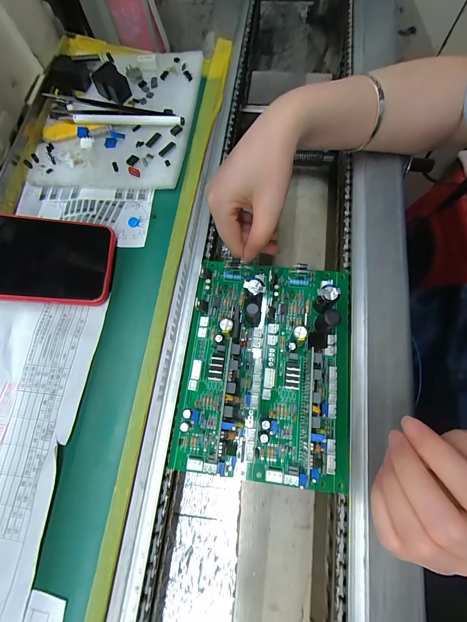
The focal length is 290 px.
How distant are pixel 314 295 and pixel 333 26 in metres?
0.491

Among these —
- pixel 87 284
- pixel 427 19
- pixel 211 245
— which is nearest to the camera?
pixel 87 284

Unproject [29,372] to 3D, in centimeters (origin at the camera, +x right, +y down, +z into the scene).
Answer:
(-16.9, 5.1, 24.0)

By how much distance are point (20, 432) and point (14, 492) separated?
0.042 meters

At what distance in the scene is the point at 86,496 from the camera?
21.0cm

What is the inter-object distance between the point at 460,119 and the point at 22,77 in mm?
523

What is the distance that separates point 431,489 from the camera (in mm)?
131

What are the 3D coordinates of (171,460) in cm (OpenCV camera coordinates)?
(-4.8, 11.7, 22.6)

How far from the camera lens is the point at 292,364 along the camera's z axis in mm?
246

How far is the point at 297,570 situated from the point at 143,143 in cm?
45.3

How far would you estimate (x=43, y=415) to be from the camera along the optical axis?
0.231 metres

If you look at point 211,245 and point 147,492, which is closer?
point 147,492

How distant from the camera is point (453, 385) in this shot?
1.011ft

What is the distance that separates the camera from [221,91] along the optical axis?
1.070ft

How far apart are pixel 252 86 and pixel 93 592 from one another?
0.630 meters

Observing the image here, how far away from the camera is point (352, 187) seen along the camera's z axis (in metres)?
0.296

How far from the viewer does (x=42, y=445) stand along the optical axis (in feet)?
0.738

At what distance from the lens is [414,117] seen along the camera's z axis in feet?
0.821

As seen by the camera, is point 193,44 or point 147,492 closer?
point 147,492

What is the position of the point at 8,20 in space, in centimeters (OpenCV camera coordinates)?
(-27.6, -35.7, 35.7)

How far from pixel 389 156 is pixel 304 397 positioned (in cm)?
24.7

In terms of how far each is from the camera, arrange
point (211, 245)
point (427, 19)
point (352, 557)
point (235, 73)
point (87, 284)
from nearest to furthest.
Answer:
point (352, 557)
point (87, 284)
point (211, 245)
point (235, 73)
point (427, 19)

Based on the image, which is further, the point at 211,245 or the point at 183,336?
the point at 211,245
